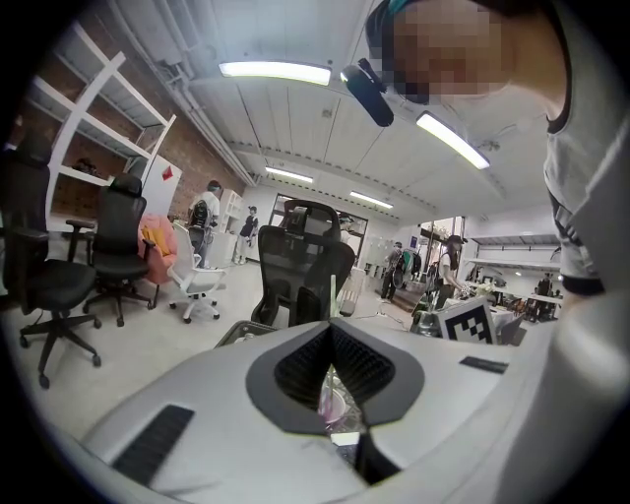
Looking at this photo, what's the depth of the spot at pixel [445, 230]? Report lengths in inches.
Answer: That's 152.7 in.
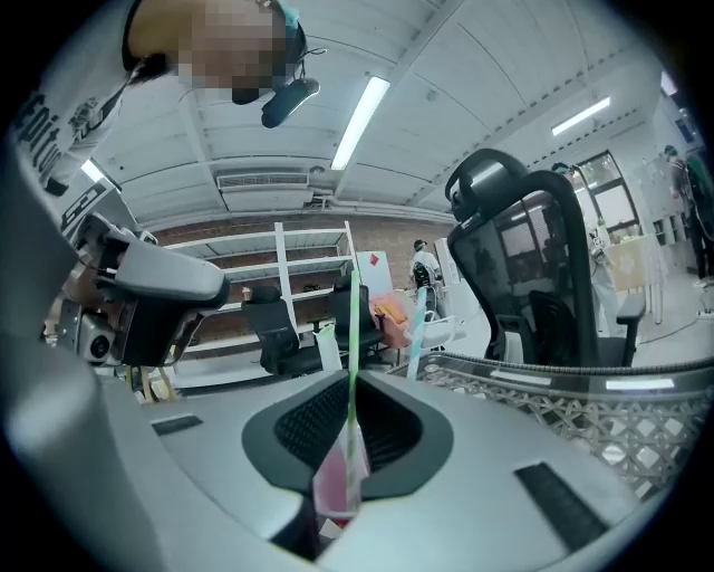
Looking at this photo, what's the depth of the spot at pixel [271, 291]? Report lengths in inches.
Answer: That's 59.9 in.
